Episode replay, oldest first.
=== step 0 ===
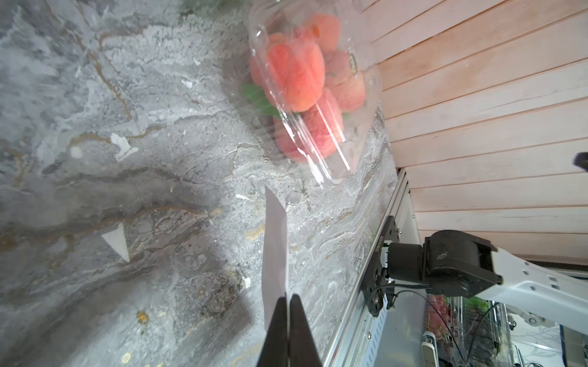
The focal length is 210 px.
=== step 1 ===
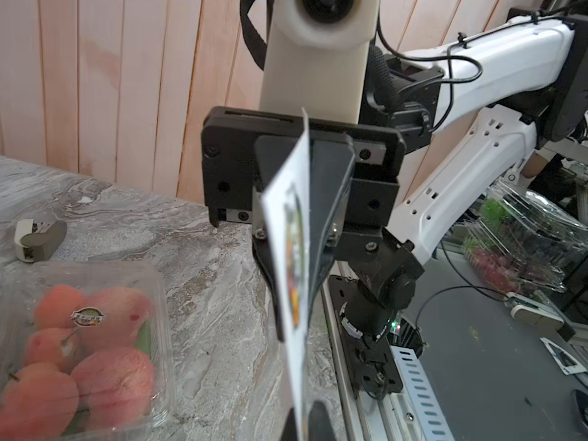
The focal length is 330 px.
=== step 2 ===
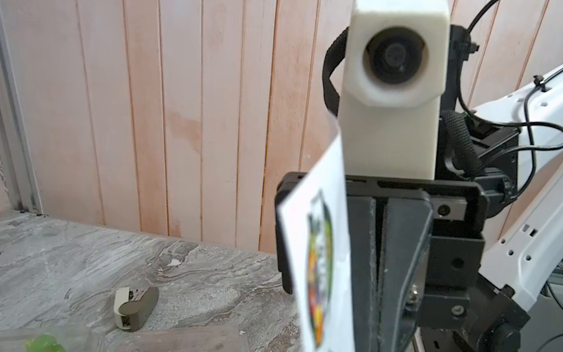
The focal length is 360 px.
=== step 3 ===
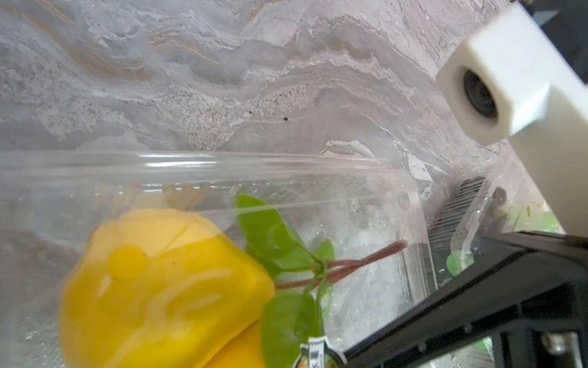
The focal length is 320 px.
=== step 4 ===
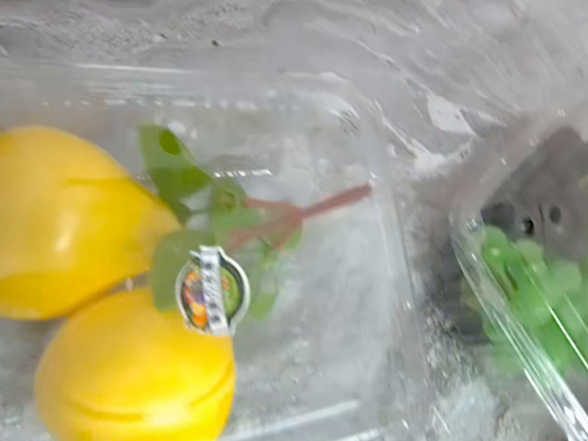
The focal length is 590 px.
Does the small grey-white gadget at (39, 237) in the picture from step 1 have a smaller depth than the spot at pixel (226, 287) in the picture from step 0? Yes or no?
no
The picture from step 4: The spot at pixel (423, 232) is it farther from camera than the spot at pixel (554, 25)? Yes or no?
no
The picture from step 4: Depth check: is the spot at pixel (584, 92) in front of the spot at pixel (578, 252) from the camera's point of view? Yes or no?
no
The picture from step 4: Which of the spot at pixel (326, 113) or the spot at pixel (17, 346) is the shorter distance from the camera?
the spot at pixel (17, 346)
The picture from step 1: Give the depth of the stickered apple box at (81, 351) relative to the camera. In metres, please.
0.289 metres
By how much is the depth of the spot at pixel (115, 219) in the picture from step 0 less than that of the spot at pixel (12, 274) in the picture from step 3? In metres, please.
0.024 metres
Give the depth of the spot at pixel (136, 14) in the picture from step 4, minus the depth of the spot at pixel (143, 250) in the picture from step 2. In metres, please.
-0.360 metres
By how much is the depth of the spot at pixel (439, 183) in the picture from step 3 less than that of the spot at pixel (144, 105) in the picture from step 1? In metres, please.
0.326 metres
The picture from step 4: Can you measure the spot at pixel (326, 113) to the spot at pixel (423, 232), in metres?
0.077 metres
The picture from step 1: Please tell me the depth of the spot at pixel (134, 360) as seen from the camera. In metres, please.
0.285 metres
